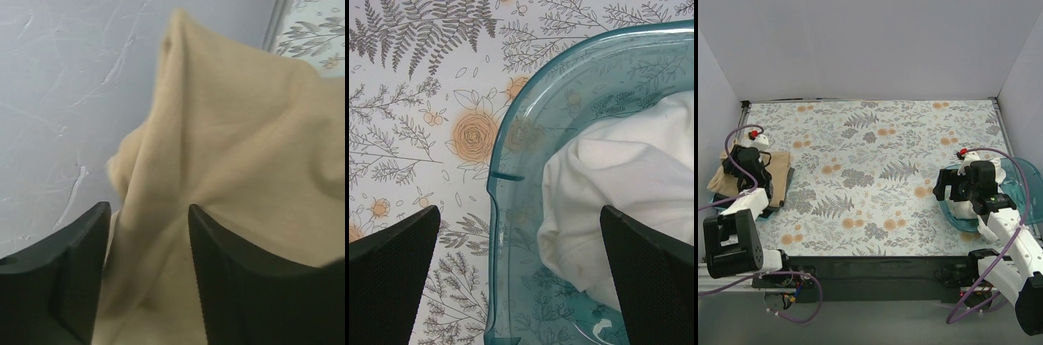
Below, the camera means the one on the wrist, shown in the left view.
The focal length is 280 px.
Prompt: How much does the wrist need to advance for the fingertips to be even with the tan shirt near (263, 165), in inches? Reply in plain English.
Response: The axial distance from the jaws to the tan shirt near (263, 165) is 1.3 in.

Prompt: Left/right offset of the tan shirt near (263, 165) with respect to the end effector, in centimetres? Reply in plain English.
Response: The left/right gap between the gripper fingers and the tan shirt near (263, 165) measures 7.1 cm to the right.

